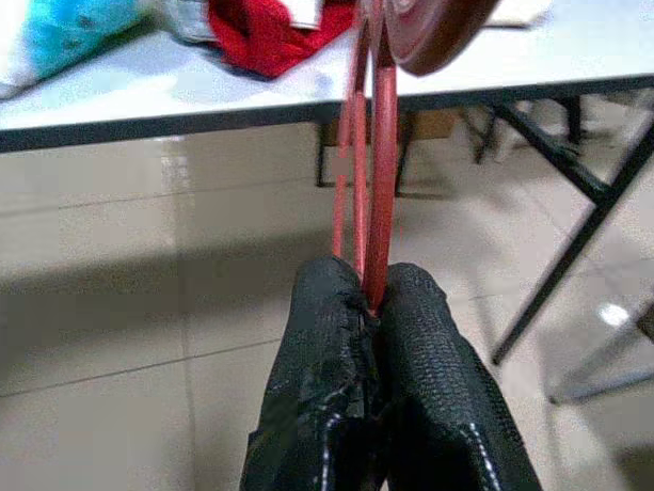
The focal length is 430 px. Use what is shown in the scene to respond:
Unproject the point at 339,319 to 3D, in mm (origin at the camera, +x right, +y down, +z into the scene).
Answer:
(2, 12, 68)

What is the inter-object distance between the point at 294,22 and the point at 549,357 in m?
0.930

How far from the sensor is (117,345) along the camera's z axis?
3.041ft

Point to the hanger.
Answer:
[371, 200]

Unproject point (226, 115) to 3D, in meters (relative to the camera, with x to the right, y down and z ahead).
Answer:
(-0.069, -0.089, 0.293)

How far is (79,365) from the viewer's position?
89.3 centimetres

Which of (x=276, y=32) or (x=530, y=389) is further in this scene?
(x=530, y=389)

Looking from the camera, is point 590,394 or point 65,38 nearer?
point 65,38

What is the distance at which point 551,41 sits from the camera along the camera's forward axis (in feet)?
1.371

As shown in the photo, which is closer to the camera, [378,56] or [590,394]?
[378,56]

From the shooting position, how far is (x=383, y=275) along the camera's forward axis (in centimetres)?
7.5

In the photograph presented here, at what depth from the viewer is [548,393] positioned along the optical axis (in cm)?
91.1

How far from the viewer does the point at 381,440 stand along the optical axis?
6.1 cm

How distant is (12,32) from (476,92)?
318mm

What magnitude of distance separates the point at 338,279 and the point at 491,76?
0.339 meters

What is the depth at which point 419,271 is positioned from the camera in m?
0.086

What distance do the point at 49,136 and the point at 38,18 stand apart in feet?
0.247

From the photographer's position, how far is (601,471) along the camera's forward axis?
81.9 cm
